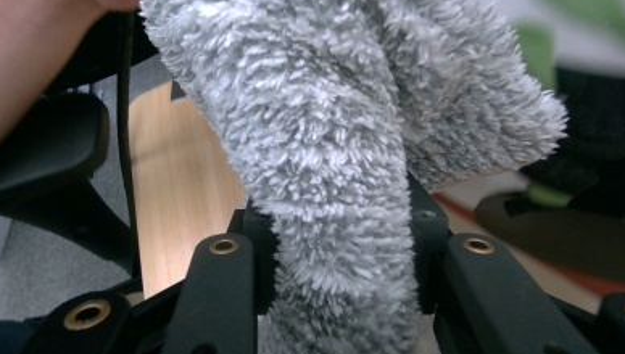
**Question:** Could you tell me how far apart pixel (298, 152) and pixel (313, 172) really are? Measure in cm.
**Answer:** 0.5 cm

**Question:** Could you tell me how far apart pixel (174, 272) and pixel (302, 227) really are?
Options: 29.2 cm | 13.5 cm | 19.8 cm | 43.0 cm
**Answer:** 29.2 cm

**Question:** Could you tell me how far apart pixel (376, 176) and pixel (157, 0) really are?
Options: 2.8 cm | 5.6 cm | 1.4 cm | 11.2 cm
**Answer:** 5.6 cm

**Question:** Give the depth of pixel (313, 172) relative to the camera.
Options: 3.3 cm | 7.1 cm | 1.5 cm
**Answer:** 7.1 cm

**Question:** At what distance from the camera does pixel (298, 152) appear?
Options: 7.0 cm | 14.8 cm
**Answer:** 7.0 cm

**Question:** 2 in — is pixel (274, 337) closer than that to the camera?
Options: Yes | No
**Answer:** No

